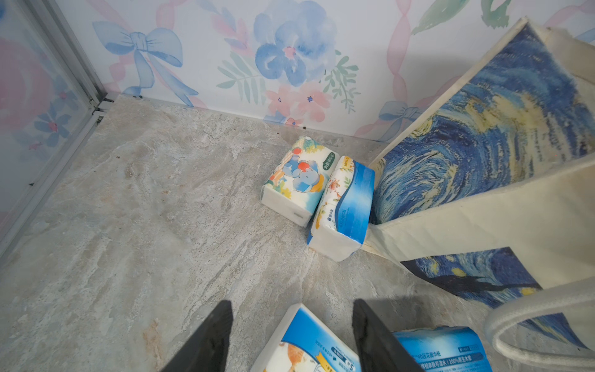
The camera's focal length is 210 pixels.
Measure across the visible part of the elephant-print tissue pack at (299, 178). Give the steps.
Real size ≈ 14.1 cm
Edge pixels: (280, 213), (319, 144)
Size in pixels = √((319 − 280)² + (213 − 144)²) = 79 px
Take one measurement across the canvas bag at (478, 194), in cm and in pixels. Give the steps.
Real size ≈ 25.2 cm
Edge pixels: (478, 62), (478, 300)
Size in pixels = 300 − 62 = 238 px
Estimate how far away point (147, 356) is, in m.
0.246
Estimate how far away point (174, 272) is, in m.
0.294
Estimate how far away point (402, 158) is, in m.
0.320
